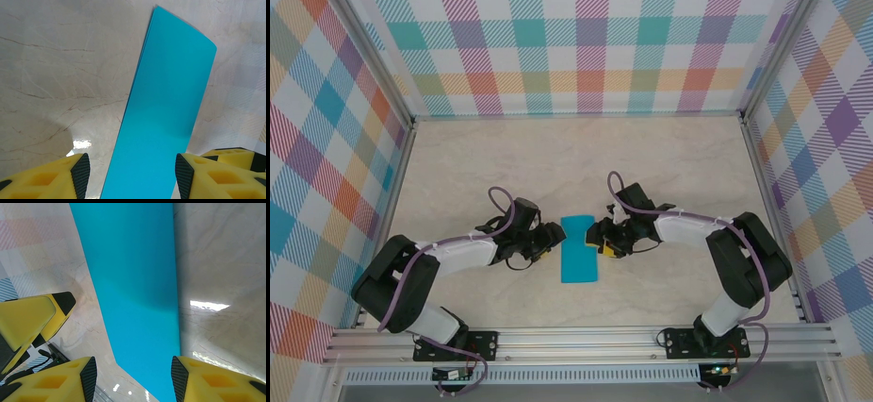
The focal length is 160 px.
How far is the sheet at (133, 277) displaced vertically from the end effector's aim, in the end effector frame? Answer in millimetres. Up 37 millimeters
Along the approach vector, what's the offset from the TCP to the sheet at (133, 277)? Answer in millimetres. 46 millimeters
